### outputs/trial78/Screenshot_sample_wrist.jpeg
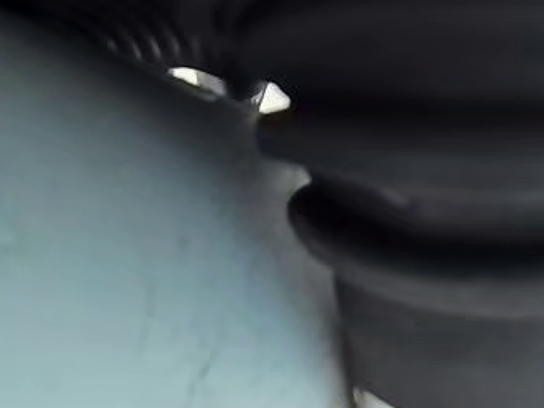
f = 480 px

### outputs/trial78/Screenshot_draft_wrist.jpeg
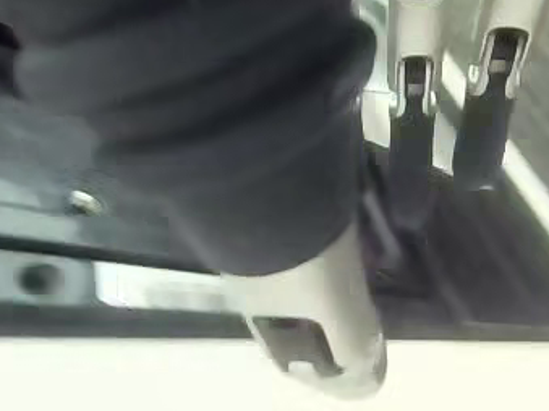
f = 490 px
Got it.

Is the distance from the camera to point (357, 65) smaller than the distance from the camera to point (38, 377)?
Yes.
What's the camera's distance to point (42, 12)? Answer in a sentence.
The distance from the camera to point (42, 12) comes out to 4.9cm.
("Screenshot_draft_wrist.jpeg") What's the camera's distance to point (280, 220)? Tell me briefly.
Looking through the camera, point (280, 220) is about 6.8cm away.
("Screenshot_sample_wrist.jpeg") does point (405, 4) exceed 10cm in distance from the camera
No.
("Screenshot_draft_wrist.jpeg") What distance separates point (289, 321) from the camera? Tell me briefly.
The camera sees point (289, 321) at a depth of 7.7cm.
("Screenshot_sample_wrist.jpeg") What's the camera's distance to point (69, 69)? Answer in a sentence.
Relative to the camera, point (69, 69) sits at a depth of 6.6cm.
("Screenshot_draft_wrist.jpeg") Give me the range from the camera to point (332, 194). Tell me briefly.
The z-distance from the camera to point (332, 194) is 7.0cm.
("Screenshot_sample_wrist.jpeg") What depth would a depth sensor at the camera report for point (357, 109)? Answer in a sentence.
From where the picture was taken, point (357, 109) is about 5.9cm away.
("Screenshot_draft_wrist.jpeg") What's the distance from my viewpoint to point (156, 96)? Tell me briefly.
The range from the camera to point (156, 96) is 5.4cm.
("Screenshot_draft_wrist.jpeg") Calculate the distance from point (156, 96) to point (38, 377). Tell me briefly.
distance from point (156, 96) to point (38, 377) is roughly 13.8cm
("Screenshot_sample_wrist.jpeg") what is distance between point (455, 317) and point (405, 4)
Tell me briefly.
The distance separating point (455, 317) and point (405, 4) is roughly 3.7cm.
